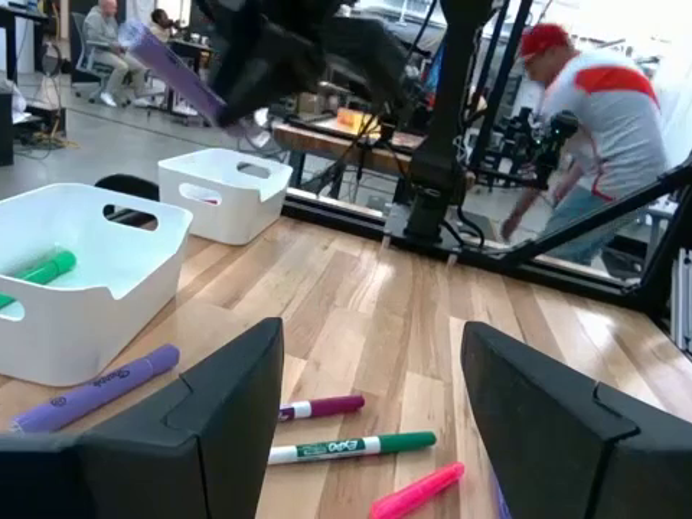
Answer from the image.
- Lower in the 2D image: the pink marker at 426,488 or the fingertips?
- the pink marker at 426,488
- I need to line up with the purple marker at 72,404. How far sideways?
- 17.8 cm left
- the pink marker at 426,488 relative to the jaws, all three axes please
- 4.4 cm right, 18.2 cm down, 13.5 cm forward
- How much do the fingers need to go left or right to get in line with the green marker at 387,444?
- 2.2 cm right
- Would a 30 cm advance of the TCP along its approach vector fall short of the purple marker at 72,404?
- no
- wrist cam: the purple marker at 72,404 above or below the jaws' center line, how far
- 12.7 cm down
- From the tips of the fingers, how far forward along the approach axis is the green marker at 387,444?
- about 16.8 cm
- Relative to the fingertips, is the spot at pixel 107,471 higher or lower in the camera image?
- lower
